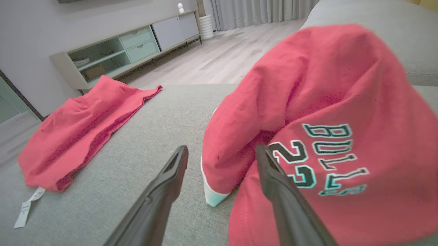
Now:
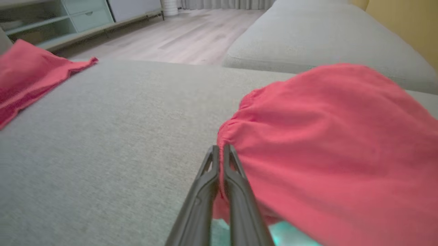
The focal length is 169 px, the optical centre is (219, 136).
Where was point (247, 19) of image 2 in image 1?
[281, 31]
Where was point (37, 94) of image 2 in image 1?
[123, 119]
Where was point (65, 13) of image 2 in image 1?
[121, 48]
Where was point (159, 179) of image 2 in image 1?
hidden
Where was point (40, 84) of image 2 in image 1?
[122, 110]
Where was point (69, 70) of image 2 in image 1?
[143, 98]
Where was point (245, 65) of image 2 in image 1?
hidden
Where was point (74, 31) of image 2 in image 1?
[129, 62]
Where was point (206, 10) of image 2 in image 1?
[239, 29]
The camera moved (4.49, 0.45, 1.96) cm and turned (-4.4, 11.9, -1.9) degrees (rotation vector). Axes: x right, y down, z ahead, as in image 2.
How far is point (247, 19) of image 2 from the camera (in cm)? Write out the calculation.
In image 1: (281, 31)
Lens distortion: small
Corrected for the turn = (281, 31) rotated by (4.4, -11.9, 1.9) degrees = (249, 20)
Parallax in x = 249 − 247 = 2 px, too small to triangulate
Estimated depth ≈ 229.6 cm
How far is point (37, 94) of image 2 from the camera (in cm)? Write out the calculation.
In image 1: (123, 119)
Lens distortion: too large to triangulate
Estimated depth ≈ 26.3 cm
